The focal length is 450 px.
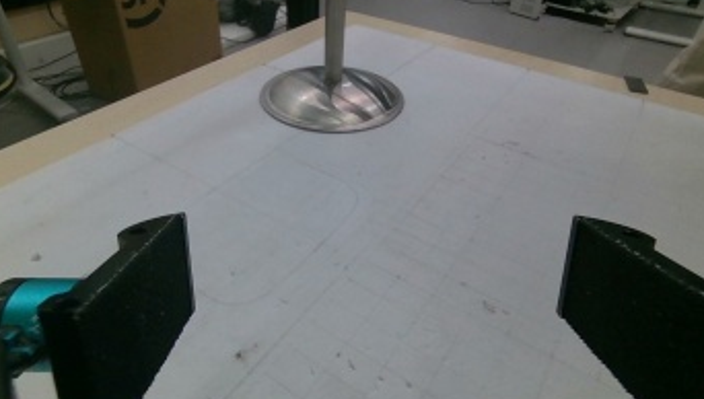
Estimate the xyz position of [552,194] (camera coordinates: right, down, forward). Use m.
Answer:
(0.159, -0.004, 0.363)

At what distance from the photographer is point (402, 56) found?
0.572 m

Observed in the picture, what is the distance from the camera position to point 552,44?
8.834 ft

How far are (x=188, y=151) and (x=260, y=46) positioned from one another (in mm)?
253

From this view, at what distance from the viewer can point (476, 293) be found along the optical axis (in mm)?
278

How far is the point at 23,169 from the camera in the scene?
0.351 metres

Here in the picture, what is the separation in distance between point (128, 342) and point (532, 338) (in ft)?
0.779

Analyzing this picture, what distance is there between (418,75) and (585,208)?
0.839ft

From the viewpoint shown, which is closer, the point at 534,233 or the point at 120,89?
the point at 534,233

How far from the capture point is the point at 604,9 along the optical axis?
9.736 ft

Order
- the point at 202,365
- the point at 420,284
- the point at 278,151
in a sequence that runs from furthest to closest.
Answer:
the point at 278,151 → the point at 420,284 → the point at 202,365

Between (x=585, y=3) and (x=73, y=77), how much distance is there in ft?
9.981

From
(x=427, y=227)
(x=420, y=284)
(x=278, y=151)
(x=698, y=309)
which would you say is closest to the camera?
(x=698, y=309)

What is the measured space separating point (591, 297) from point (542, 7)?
336.6 centimetres

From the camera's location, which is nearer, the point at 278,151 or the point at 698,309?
the point at 698,309

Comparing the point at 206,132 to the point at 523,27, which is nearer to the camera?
the point at 206,132

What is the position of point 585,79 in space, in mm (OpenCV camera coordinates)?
(293, -151, 579)

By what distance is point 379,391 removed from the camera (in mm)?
223

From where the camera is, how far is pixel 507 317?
0.264m

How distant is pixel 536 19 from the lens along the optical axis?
9.954 feet

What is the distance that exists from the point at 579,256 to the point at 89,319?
0.091 meters

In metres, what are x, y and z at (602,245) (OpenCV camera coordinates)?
(0.048, 0.009, 0.087)

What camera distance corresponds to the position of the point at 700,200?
370 millimetres
